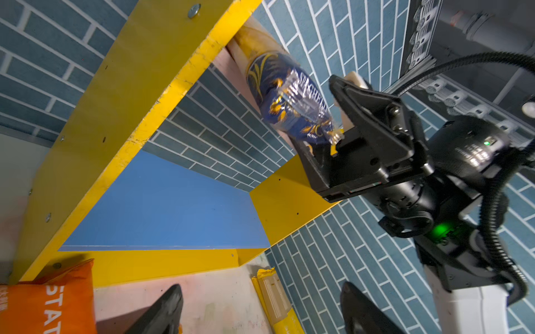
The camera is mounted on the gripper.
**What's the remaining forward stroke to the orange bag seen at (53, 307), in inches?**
3.2 inches

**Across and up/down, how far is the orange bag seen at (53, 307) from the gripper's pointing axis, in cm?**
left: 25.2 centimeters, then down: 14.2 centimeters

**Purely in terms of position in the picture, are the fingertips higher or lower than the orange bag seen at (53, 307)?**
higher

